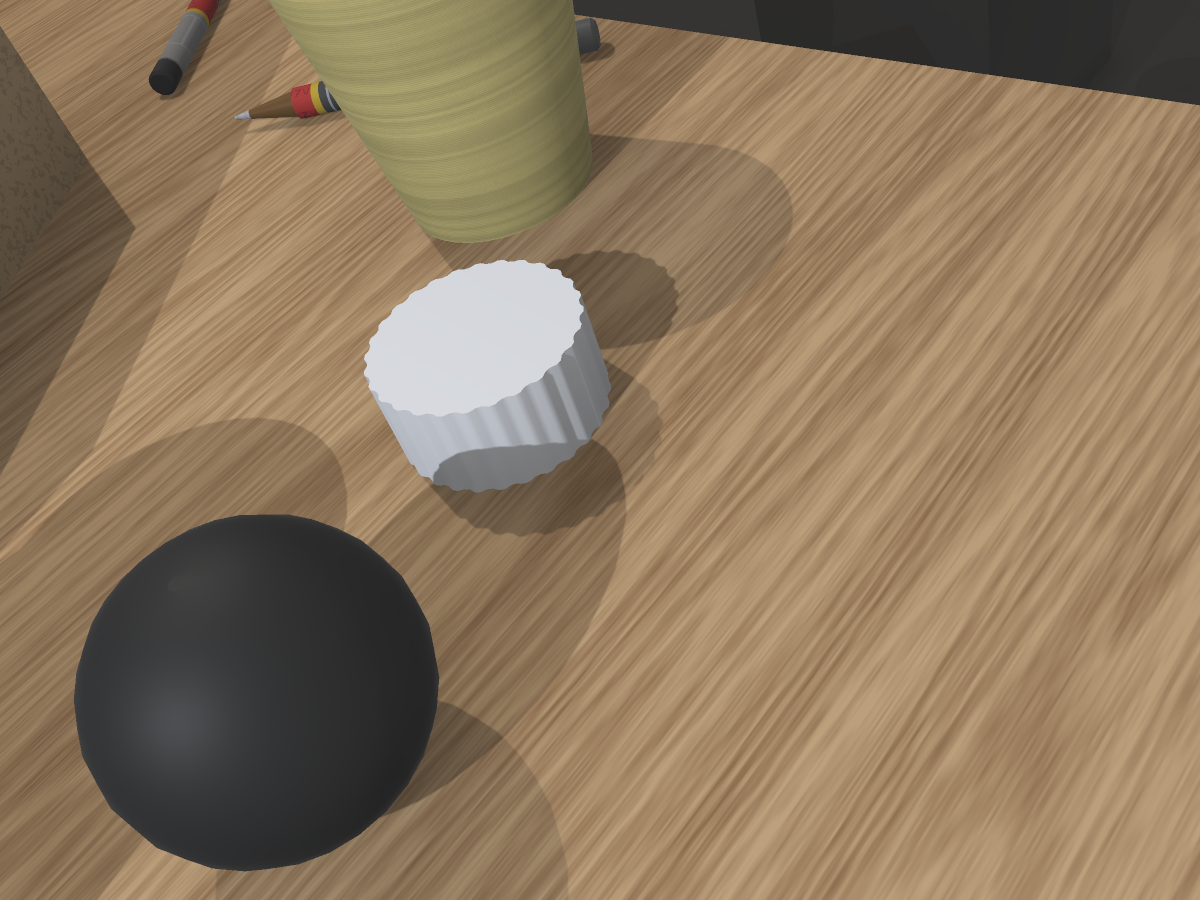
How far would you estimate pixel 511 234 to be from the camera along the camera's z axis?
12.53 inches

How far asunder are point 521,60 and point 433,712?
0.162m

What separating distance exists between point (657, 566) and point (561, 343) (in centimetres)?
5.1

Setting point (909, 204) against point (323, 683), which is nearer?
point (323, 683)

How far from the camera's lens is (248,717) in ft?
0.550

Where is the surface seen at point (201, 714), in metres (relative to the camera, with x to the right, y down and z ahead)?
(-0.056, 0.037, 0.167)

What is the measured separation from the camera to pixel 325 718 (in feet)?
0.564

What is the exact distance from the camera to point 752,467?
23.9 centimetres

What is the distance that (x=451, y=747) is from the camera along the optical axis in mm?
212

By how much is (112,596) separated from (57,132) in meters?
0.278

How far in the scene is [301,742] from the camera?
0.170m

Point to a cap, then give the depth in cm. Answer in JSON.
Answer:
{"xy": [489, 375], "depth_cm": 24.3}

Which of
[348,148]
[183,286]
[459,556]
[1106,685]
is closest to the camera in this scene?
[1106,685]

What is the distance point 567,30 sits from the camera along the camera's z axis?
295 millimetres

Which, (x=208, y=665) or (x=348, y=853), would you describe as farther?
(x=348, y=853)

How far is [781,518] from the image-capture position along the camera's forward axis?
0.750 feet

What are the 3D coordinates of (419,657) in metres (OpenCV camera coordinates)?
(-0.028, 0.033, 0.188)

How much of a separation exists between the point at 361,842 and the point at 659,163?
0.645ft
